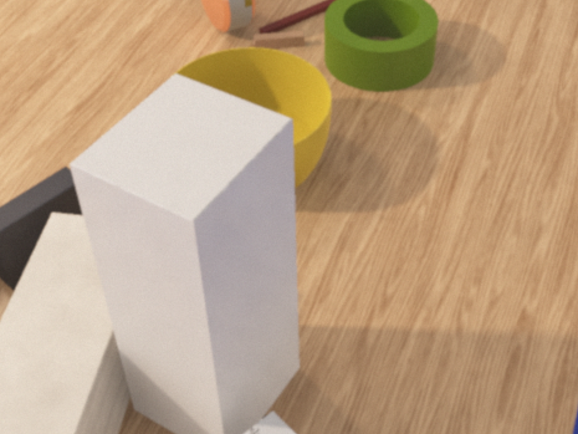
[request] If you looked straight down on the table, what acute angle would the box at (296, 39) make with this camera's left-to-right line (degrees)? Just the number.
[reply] 5
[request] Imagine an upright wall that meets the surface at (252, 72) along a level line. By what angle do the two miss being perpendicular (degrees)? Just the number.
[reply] 84
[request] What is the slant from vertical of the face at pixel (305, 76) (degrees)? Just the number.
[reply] 3
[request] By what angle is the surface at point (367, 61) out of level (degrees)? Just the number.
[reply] 90
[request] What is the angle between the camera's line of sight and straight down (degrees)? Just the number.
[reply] 44
